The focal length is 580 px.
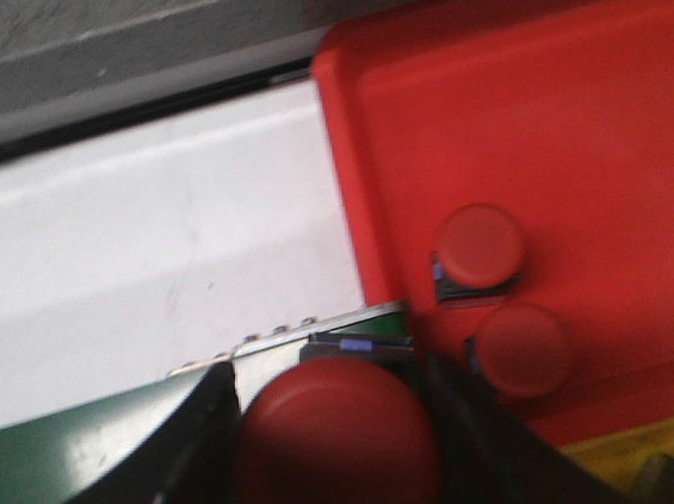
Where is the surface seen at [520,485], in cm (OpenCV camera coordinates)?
(2.2, 2.8, 7.1)

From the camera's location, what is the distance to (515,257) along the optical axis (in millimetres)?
240

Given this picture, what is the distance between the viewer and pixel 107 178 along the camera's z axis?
1.203 ft

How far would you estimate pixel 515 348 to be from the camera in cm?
22.8

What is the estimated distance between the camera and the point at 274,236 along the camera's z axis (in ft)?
1.118

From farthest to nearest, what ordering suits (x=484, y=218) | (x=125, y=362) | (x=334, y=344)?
(x=125, y=362) > (x=484, y=218) > (x=334, y=344)

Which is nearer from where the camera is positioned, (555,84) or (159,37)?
(159,37)

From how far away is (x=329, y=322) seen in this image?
247 millimetres

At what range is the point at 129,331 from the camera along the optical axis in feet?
1.102

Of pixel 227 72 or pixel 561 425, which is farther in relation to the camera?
pixel 227 72

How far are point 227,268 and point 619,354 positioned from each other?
0.695 feet

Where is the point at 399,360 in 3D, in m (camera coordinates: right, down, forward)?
(0.014, 0.025, 0.137)

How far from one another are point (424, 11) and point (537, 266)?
5.98 inches

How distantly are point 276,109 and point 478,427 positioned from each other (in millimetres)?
305

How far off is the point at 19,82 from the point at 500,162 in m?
0.261

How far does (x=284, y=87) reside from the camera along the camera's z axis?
36.4 cm

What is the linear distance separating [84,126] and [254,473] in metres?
0.340

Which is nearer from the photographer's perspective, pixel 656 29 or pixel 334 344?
pixel 334 344

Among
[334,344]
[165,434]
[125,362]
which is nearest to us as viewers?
[165,434]

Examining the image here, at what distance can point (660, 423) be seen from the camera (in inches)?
10.01

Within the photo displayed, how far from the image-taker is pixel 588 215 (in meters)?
0.311

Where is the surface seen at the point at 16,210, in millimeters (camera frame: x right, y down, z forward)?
(-202, -26, 370)

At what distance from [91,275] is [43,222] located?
5.1 centimetres
